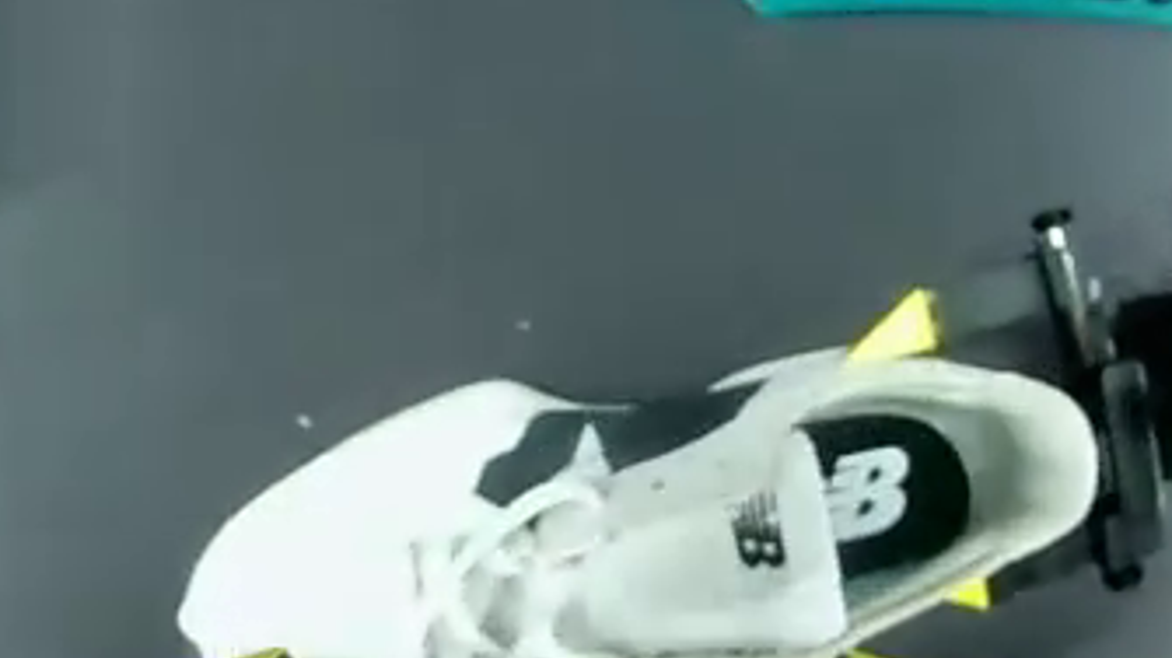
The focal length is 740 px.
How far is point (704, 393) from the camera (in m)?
0.270
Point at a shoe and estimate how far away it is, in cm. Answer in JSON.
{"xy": [509, 558], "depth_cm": 18.9}
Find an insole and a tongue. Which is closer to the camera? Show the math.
Insole: at (897, 481), depth ≈ 23.4 cm
Tongue: at (732, 568), depth ≈ 16.4 cm
Compare the depths: 16.4 < 23.4
Answer: tongue
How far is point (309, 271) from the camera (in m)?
0.268
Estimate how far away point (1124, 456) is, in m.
0.208
